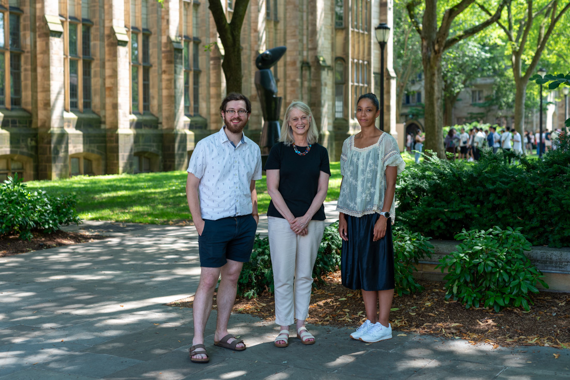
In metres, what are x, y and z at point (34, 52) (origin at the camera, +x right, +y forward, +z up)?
(-9.32, 23.30, 5.11)

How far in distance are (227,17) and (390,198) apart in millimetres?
26436

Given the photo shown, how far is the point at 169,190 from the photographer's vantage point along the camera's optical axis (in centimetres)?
1805

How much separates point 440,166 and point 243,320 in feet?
9.72

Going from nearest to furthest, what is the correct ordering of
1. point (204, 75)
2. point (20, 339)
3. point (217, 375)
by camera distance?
1. point (217, 375)
2. point (20, 339)
3. point (204, 75)

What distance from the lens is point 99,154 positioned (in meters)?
25.1

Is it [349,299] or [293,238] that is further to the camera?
[349,299]

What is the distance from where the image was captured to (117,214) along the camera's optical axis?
13.5 meters

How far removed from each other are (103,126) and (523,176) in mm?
21572

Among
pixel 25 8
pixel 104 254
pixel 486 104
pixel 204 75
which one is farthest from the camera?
pixel 486 104

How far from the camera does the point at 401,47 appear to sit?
48.8m

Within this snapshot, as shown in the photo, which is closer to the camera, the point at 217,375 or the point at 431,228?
the point at 217,375

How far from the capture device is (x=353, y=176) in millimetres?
5113

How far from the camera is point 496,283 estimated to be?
5566 millimetres

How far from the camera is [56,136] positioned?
23016 mm

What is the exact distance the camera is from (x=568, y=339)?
4.85 meters

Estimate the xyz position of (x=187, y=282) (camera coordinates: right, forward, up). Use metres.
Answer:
(-1.13, 7.30, -1.08)

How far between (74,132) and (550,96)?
61572 mm

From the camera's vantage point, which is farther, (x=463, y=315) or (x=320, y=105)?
(x=320, y=105)

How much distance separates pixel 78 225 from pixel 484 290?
27.9 ft

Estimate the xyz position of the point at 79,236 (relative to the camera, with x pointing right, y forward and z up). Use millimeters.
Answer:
(-3529, 10750, -793)

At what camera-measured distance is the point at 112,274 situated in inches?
306

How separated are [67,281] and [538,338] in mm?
5145
